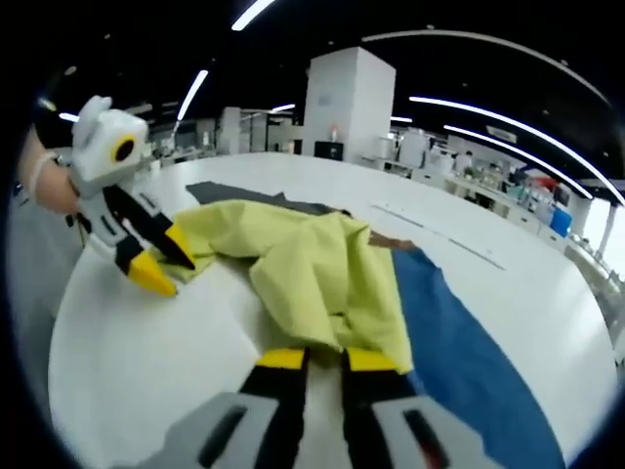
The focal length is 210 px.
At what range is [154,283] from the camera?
0.411ft

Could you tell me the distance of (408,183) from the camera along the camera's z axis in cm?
71.2

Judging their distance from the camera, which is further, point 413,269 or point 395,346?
point 413,269

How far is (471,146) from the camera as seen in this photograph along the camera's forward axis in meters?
4.172

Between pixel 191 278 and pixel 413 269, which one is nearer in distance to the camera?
pixel 191 278

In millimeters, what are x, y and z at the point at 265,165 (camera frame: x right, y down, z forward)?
(-248, -377, 821)

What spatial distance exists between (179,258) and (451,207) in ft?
1.979

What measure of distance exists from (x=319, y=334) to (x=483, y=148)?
21.934ft

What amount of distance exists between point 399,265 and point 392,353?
12.7cm

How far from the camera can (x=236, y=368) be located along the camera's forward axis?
0.341ft

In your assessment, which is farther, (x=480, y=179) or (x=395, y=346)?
(x=480, y=179)

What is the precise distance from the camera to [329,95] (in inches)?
98.10

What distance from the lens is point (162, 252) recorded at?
6.59 inches

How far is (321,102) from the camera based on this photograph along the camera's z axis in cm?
262.0

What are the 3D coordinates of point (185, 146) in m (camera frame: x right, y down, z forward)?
(-3.786, -2.927, 4.193)

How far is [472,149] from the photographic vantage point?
13.760 feet

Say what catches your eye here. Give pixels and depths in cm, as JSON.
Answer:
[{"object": "blue panel", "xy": [459, 342], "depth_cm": 11.9}]

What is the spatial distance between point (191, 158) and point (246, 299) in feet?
18.758
